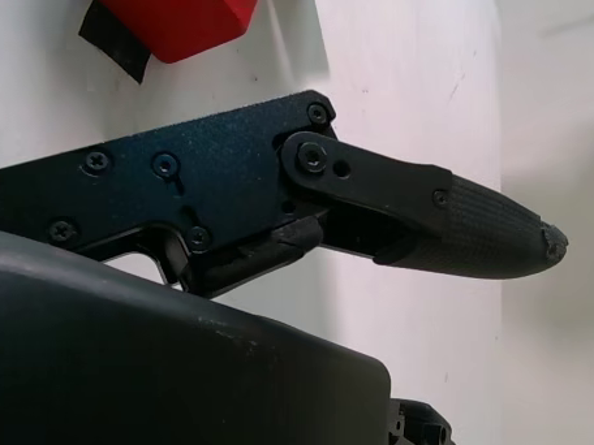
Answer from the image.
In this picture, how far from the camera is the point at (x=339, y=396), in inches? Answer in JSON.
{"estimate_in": 3.2}
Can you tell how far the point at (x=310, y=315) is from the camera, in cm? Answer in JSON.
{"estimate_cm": 26.4}
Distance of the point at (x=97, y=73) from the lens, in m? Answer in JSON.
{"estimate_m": 0.196}
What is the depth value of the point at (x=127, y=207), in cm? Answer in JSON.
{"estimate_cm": 8.1}
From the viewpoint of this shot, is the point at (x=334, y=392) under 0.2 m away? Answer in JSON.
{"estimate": true}
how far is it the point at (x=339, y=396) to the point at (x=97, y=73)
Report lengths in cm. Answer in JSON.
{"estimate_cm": 16.2}
